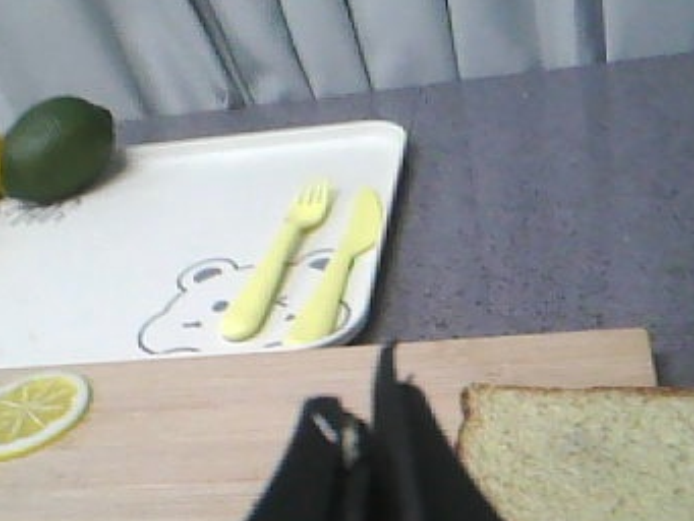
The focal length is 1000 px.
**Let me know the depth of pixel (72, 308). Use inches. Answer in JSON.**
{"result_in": 23.0}

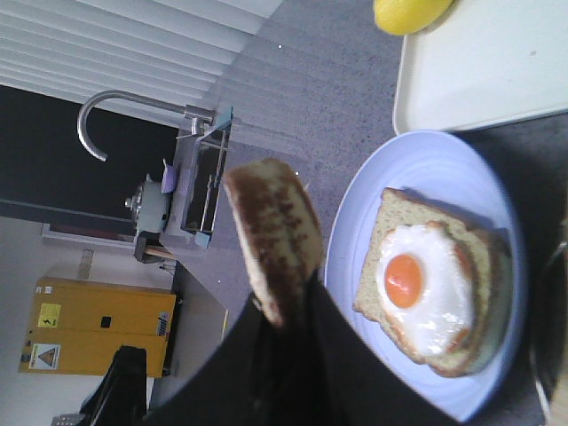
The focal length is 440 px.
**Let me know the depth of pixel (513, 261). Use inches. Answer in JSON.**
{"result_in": 10.3}

